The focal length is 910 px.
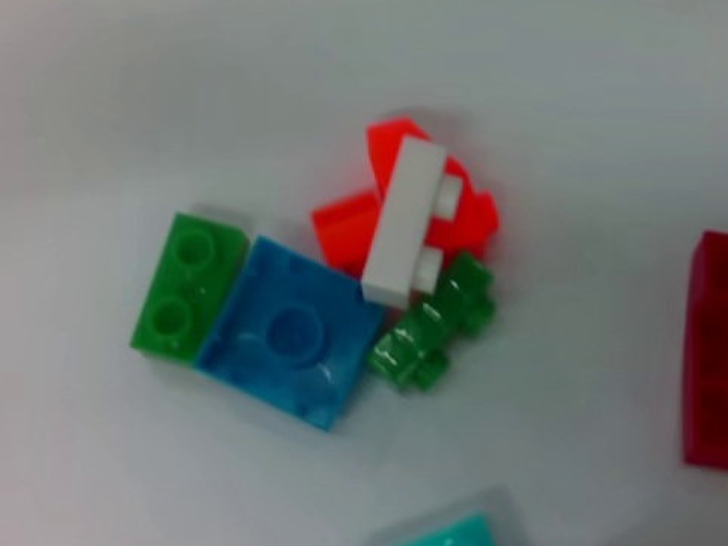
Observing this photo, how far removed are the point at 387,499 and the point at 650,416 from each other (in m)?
0.058

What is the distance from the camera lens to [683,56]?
21.2cm

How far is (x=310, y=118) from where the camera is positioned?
21.4 cm

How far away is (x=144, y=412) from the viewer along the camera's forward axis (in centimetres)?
19.9

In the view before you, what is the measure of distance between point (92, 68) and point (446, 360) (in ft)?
0.357

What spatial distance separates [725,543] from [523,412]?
48 mm

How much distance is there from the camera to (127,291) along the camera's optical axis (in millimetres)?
206

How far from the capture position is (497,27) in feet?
0.711

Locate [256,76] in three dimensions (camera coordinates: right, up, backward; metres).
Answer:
(-0.025, 0.046, -0.217)

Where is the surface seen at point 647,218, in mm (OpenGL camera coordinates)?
(64, 12, -203)

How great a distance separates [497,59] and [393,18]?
0.089ft

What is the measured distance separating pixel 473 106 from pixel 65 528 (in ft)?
0.416

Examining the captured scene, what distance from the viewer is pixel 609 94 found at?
211mm

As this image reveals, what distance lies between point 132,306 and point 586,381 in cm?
10.0

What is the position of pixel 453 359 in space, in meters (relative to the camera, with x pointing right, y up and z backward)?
(0.020, -0.019, -0.198)

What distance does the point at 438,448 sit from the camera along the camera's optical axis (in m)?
0.193

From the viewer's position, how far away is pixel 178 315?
0.194 meters

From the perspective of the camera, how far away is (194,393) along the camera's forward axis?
0.654 feet
